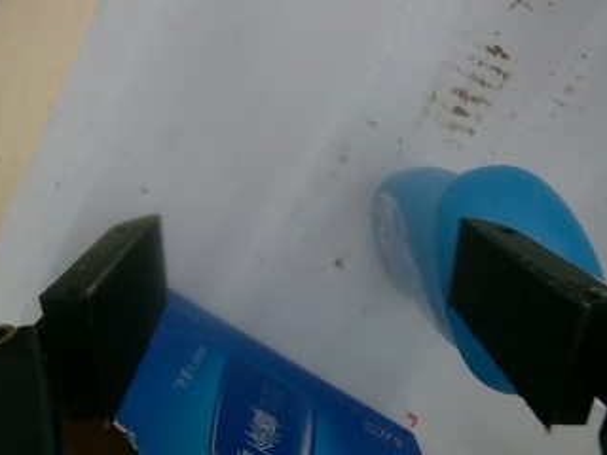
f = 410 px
The 3D distance between point column 336, row 306 and point column 503, row 179 comes to 18.5 centimeters.
The camera depth at point column 226, row 224 is 30.8 centimeters.
The camera is separated from point column 503, row 179 by 15.4 centimeters.
Between point column 315, row 137 and point column 226, row 224, the distance is 9.2 centimeters.
